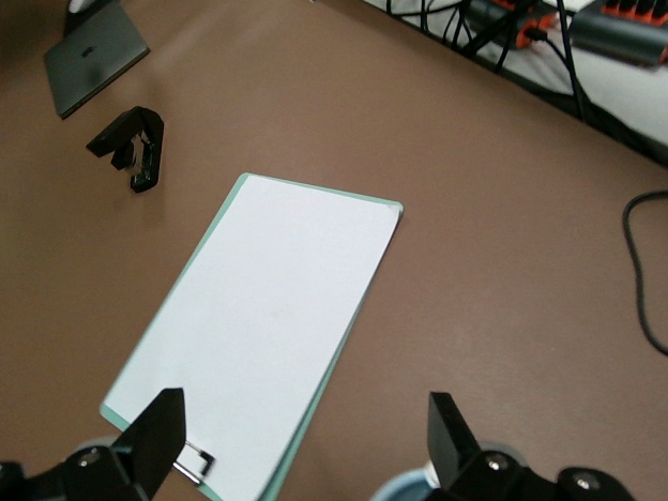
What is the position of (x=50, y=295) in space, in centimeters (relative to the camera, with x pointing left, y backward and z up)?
(37.4, -54.5, -6.0)

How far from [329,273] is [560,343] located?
20.4 cm

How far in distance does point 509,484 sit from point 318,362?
27.6cm

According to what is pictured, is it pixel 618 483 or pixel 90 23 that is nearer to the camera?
pixel 618 483

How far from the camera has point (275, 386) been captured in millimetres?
366

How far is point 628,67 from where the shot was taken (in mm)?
398

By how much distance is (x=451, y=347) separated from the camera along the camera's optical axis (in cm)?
32.9

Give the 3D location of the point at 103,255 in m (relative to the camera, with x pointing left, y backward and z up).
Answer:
(0.304, -0.545, -0.006)

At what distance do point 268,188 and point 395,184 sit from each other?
0.507 feet

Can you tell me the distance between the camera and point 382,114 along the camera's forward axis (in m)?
0.480

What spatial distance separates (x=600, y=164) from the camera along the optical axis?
35.5 centimetres

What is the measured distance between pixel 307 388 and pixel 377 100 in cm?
33.8

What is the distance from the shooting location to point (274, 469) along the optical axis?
13.06 inches

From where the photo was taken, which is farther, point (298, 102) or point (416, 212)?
point (298, 102)

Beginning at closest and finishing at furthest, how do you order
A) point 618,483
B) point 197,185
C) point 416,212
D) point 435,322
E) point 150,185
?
1. point 618,483
2. point 435,322
3. point 416,212
4. point 197,185
5. point 150,185

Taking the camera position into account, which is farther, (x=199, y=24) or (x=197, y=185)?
(x=199, y=24)

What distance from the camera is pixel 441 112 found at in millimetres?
448

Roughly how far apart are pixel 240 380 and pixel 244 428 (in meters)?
0.043

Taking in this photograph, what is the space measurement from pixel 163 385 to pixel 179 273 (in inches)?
5.04

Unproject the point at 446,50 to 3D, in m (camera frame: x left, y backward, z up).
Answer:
(-0.135, -0.490, 0.238)

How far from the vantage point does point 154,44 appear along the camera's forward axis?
2.599 ft

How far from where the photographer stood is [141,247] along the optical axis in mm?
524

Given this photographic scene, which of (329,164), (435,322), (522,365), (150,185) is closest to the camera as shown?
(522,365)
